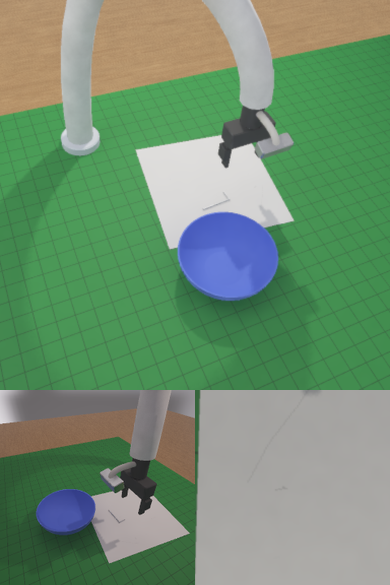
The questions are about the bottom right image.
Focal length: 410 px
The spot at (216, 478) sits 23.3 cm from the camera.
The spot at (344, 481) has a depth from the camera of 22.0 cm.
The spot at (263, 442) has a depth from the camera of 22.2 cm.
